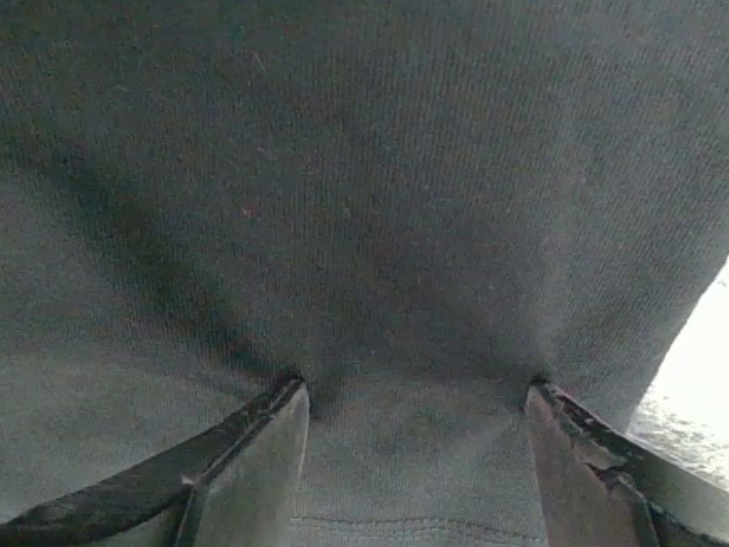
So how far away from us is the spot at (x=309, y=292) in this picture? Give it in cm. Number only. 13.0
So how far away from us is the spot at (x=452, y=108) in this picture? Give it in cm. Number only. 10.3
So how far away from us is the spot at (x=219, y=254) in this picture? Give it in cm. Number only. 12.5
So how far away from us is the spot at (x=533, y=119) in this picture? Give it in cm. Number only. 10.3
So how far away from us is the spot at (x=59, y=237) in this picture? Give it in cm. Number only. 12.5
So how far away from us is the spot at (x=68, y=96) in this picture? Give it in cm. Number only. 10.6
